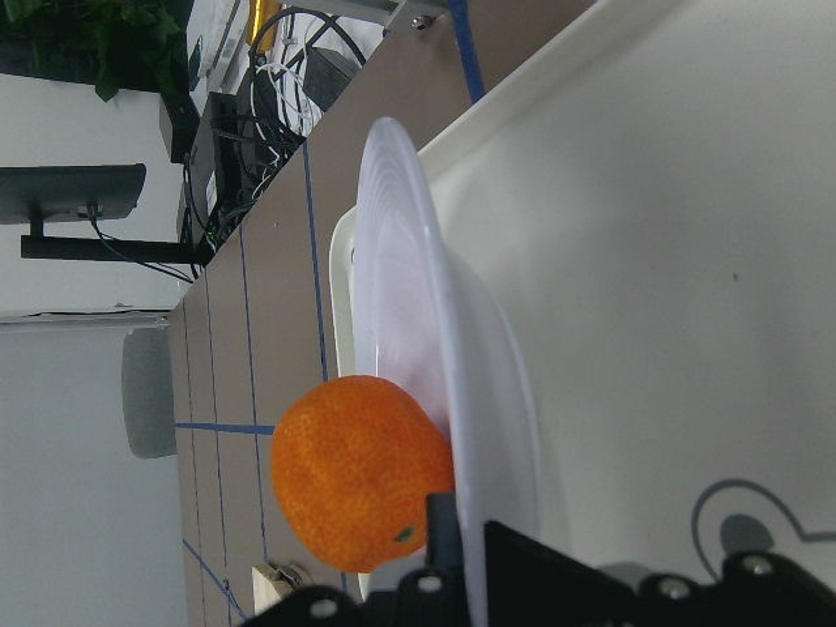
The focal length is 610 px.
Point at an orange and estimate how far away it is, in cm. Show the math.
Pixel: (361, 456)
Edge pixels: (291, 527), (429, 418)
Size in the image = sqrt((429 - 291)**2 + (527 - 418)**2) = 176 px
Actual size ~ 5.7 cm
Depth = focal length * actual size / size in the image = 610 * 5.7 / 176 = 19.8 cm
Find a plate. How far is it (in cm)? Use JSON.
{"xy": [419, 325], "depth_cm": 25.3}
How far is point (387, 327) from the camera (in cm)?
28.4
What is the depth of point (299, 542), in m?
0.55
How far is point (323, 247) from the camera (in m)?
0.47
